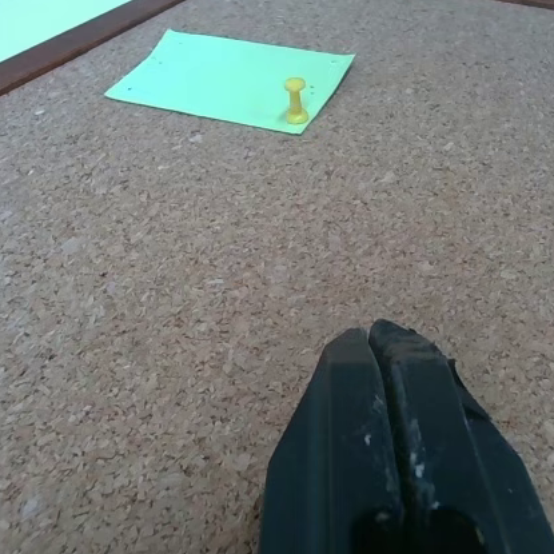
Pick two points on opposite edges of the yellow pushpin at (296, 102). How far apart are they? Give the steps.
Actual span ≈ 1.4 cm
Opposite edges: (295, 77), (297, 124)
Span in pixels = √((297 - 295)² + (124 - 77)²) = 47 px
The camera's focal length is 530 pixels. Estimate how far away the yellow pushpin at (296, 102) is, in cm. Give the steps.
Distance = focal length · actual span / span in pixels = 530 · 1.4 / 47 = 15.8 cm
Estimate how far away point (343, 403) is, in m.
0.072
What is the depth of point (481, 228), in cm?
13.4
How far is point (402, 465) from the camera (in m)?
0.063
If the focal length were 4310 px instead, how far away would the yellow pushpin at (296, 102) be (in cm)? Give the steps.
Distance = focal length · actual span / span in pixels = 4310 · 1.4 / 47 = 128.4 cm
